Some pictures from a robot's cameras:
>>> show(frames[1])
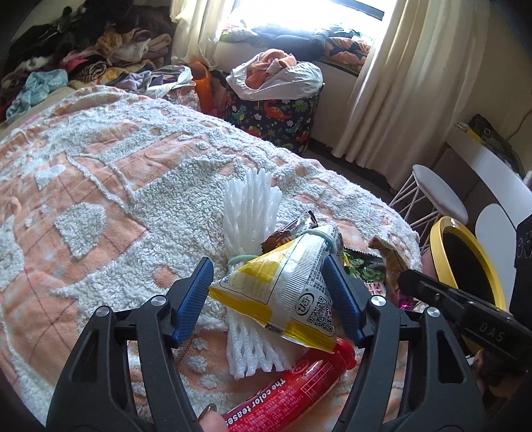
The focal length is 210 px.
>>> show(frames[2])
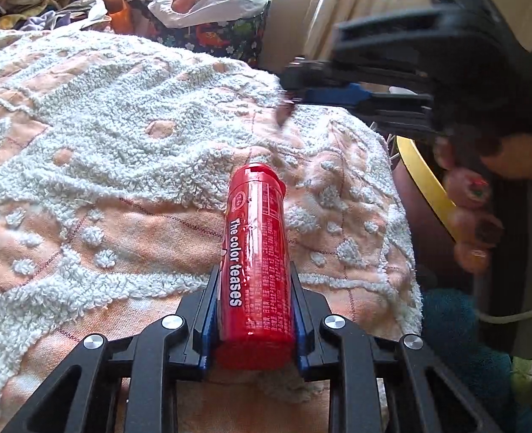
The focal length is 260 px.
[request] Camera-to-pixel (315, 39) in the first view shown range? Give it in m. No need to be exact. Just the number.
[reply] 0.90
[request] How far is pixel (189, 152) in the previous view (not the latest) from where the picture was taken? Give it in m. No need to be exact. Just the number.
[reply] 0.20
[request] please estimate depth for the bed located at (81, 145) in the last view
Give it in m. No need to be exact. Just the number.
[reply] 0.13
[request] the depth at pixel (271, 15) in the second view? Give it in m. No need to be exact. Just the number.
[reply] 1.03
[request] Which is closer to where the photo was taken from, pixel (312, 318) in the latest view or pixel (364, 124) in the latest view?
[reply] pixel (312, 318) in the latest view
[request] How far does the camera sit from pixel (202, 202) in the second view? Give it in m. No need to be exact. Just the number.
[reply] 0.14
